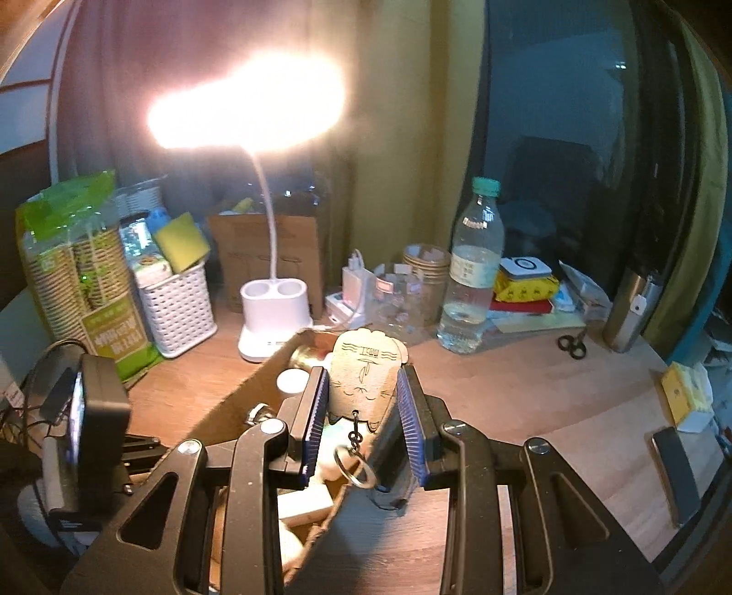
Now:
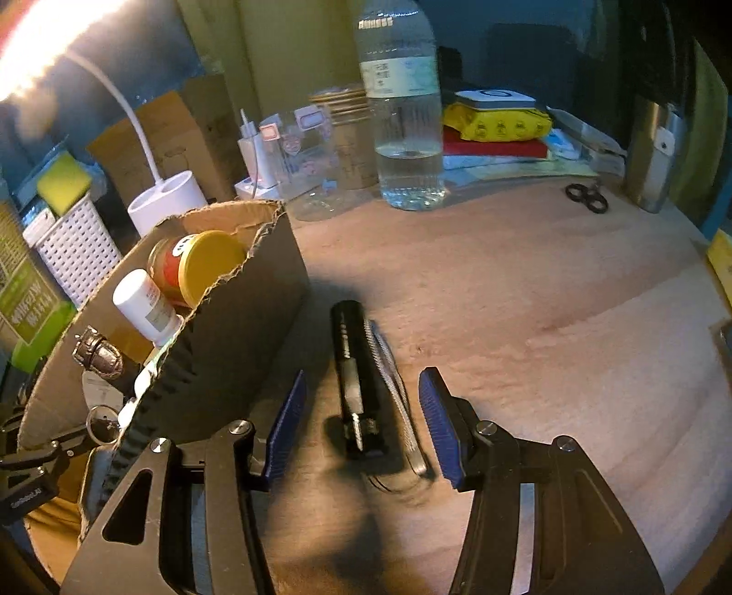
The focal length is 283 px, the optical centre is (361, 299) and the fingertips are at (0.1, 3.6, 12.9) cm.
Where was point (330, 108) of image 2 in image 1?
[422, 273]
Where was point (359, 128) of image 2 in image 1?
[434, 288]
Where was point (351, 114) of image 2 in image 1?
[433, 278]
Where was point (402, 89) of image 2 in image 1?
[477, 283]
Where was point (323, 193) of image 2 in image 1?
[397, 325]
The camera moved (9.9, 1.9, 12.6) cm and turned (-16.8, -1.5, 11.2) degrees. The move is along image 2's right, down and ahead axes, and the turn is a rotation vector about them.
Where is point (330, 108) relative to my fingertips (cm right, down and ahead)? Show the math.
Same point in image 1: (422, 273)
Lens distortion: too large to triangulate
Estimated depth ~ 21.5 cm
Right of the camera ~ -2.9 cm
Down from the camera ~ -17.4 cm
Offset = (right, down, depth) - fingertips = (-2.9, -17.4, 21.5) - (0.1, 3.6, 12.9) = (-3.0, -21.0, 8.6) cm
Would the fingertips close on that exact spot? no
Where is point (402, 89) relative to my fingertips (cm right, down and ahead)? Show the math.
Same point in image 1: (477, 283)
Lens distortion: too large to triangulate
Estimated depth ~ 16.5 cm
Right of the camera ~ 3.0 cm
Down from the camera ~ -15.4 cm
Offset = (right, down, depth) - fingertips = (3.0, -15.4, 16.5) - (0.1, 3.6, 12.9) = (2.9, -19.0, 3.6) cm
Would the fingertips close on that exact spot? no
